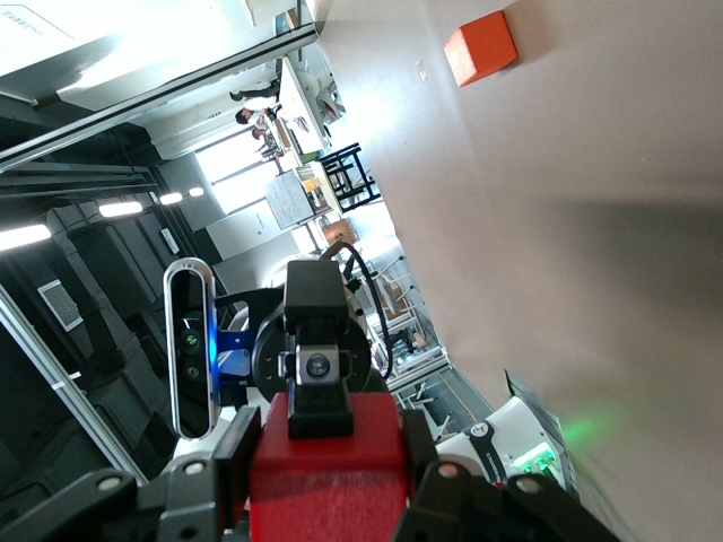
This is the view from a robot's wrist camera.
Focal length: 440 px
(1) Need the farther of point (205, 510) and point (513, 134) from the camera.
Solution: Point (513, 134).
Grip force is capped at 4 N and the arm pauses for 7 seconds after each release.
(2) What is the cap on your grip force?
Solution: My grip force is capped at 4 N.
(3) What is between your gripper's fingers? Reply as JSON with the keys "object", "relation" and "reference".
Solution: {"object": "red block", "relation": "between", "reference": "gripper fingers"}
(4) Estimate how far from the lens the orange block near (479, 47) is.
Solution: About 423 millimeters.
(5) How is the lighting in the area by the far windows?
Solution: Very bright, washed out
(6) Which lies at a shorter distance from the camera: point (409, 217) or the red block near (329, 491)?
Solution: The red block near (329, 491).
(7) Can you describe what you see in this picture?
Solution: A sideways view of a workspace shows a red block at a black gripper, an orange-red block on a plain pale surface, a white device with a green light, and a room with people at a table in the background.
